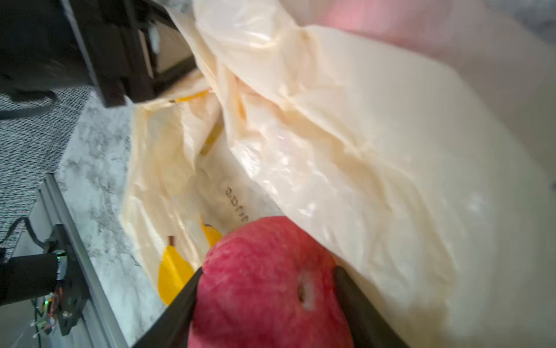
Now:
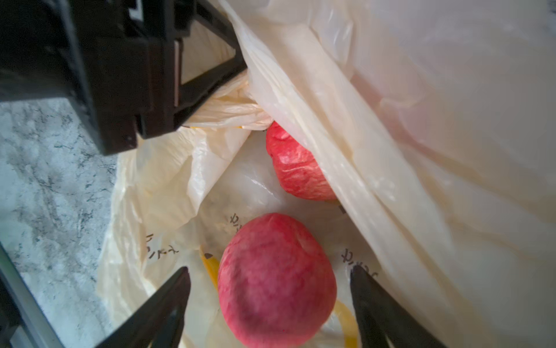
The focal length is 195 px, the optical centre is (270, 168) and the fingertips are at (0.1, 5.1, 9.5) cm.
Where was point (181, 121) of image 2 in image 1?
[160, 90]
